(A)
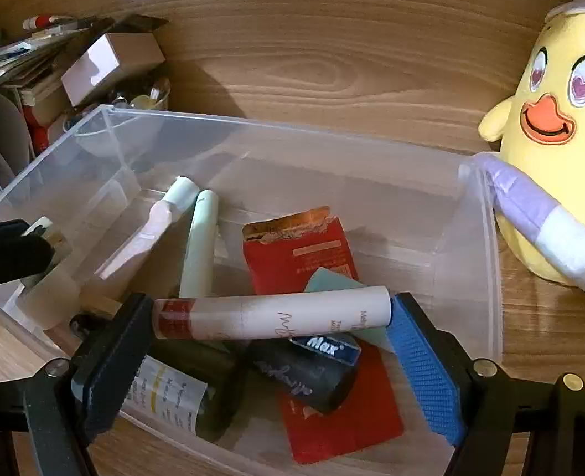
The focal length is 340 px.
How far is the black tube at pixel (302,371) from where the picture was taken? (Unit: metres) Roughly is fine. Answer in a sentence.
From the lens, the black tube at pixel (302,371) is about 0.13 m away.
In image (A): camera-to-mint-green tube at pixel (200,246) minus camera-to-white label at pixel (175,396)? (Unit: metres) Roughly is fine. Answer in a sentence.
Subtracting the depth of the white label at pixel (175,396) from that of the mint-green tube at pixel (200,246) gives 0.07 m.
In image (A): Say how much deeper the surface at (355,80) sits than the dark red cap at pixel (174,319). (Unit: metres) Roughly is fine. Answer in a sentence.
The offset in depth of the surface at (355,80) relative to the dark red cap at pixel (174,319) is 0.15 m.
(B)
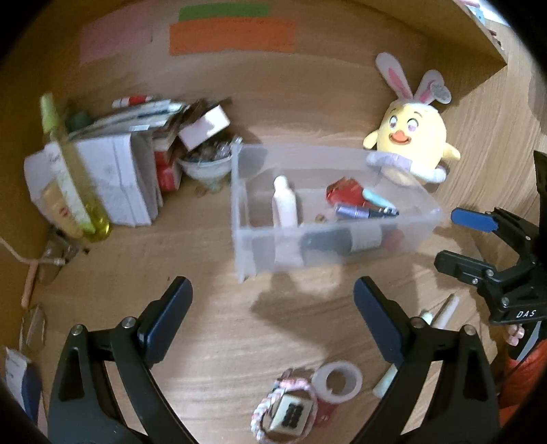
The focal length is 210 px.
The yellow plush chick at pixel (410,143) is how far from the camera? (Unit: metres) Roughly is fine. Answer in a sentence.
The camera sees the yellow plush chick at pixel (410,143) at a depth of 0.30 m.
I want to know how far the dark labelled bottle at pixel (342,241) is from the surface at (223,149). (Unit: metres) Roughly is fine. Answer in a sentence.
The dark labelled bottle at pixel (342,241) and the surface at (223,149) sit about 0.21 m from each other.
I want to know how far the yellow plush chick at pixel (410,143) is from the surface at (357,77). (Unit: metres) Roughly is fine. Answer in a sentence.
distance from the yellow plush chick at pixel (410,143) to the surface at (357,77) is roughly 0.17 m
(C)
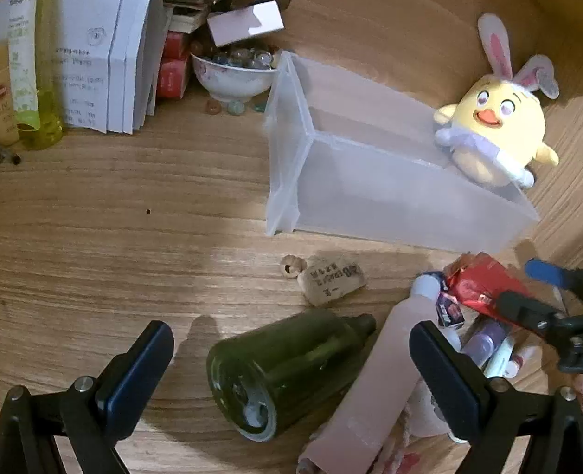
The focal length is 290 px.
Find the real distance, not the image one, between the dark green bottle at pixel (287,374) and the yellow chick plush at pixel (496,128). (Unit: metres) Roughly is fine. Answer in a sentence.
The yellow chick plush at pixel (496,128) lies at a distance from the dark green bottle at pixel (287,374) of about 0.40 m.
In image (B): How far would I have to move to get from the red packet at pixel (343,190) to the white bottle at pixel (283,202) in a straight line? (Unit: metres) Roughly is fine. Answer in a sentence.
The Euclidean distance from the red packet at pixel (343,190) to the white bottle at pixel (283,202) measures 0.09 m.
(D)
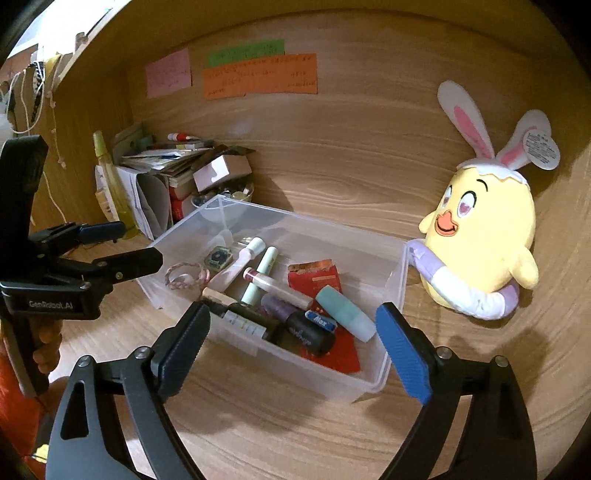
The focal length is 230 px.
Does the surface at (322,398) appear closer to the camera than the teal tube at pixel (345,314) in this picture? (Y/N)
Y
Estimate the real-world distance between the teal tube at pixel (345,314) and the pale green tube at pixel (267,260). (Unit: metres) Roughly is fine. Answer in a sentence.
Measured point to point, the teal tube at pixel (345,314) and the pale green tube at pixel (267,260) are 0.12 m apart.
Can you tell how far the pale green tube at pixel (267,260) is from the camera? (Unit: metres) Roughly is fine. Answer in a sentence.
From the look of it, the pale green tube at pixel (267,260) is 0.29 m from the camera.
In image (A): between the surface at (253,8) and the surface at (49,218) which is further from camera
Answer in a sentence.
Looking at the surface at (253,8) and the surface at (49,218), the one further back is the surface at (253,8).
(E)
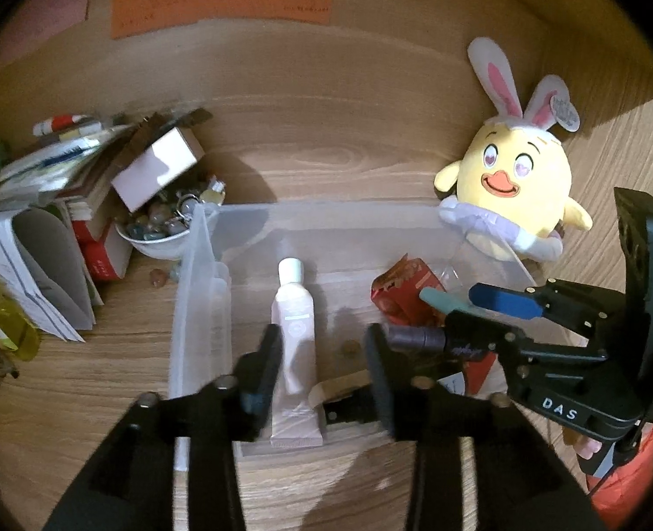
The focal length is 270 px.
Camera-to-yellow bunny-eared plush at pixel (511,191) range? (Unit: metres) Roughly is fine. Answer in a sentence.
The yellow bunny-eared plush at pixel (511,191) has a depth from the camera of 0.23 m.
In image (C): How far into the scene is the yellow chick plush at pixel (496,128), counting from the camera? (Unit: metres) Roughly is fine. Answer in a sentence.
The distance between the lens and the yellow chick plush at pixel (496,128) is 0.30 m.
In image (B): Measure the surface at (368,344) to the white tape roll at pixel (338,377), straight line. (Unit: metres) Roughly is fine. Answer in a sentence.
The direct distance between the surface at (368,344) and the white tape roll at pixel (338,377) works out to 0.05 m.
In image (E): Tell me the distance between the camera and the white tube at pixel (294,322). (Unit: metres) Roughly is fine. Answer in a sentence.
The depth of the white tube at pixel (294,322) is 0.19 m.
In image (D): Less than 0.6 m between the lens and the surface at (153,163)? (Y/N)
Y
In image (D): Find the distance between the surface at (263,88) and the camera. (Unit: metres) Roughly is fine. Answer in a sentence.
Along the camera's viewing axis, the surface at (263,88) is 0.29 m out.
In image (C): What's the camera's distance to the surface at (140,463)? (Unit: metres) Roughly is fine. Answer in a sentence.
The z-distance from the camera to the surface at (140,463) is 0.08 m.
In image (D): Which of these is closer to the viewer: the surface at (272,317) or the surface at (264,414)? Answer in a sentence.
Of the two, the surface at (272,317) and the surface at (264,414), the one nearest the camera is the surface at (264,414).
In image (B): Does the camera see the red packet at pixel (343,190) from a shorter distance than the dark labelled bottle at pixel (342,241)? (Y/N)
N
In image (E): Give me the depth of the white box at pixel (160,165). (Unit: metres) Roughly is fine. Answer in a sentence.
The white box at pixel (160,165) is at a depth of 0.17 m.
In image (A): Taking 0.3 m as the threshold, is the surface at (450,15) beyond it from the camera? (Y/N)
N
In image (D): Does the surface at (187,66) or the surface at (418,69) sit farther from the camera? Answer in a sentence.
Between the surface at (187,66) and the surface at (418,69), the more distant from the lens is the surface at (187,66).
